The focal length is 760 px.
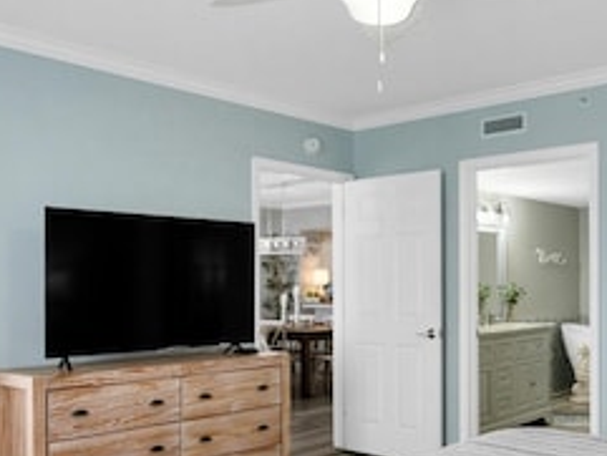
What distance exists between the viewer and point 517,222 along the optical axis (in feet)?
27.9

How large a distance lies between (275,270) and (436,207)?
555 cm

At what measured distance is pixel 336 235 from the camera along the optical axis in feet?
18.8

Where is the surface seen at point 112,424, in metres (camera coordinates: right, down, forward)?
(-0.90, 0.95, 3.65)

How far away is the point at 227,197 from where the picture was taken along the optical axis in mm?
4901

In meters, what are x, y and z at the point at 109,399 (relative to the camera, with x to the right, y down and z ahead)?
(-0.91, 0.83, 3.65)

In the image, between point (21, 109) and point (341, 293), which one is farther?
point (341, 293)

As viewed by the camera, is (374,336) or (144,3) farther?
(374,336)

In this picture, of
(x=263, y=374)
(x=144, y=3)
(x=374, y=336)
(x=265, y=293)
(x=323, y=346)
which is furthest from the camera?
(x=265, y=293)

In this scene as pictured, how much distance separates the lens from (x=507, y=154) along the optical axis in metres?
4.90

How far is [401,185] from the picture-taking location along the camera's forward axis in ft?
17.5

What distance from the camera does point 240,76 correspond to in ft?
15.4

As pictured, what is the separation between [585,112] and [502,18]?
3.90ft

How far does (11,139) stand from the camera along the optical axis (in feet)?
13.0

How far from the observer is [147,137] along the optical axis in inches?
178

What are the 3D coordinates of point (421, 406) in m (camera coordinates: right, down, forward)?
(0.83, 1.24, 5.08)

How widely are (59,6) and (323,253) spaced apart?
729cm

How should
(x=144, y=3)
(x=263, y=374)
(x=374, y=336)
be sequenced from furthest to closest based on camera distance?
(x=374, y=336)
(x=263, y=374)
(x=144, y=3)

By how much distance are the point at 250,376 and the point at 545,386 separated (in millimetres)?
3801

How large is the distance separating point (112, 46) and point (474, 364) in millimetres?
2988

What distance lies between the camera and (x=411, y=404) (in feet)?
16.9

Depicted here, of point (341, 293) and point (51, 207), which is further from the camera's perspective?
point (341, 293)

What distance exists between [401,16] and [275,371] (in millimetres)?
2416
